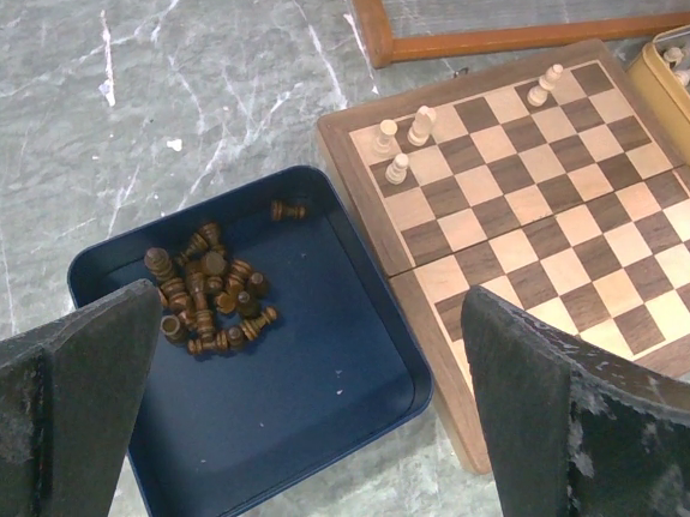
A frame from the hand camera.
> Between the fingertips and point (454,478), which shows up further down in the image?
Point (454,478) is further down in the image.
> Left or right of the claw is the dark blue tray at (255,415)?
Left, judging by the image.
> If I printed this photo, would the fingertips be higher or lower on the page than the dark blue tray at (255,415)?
The fingertips are higher in the photo.
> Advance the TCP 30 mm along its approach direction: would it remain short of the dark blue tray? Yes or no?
Yes.
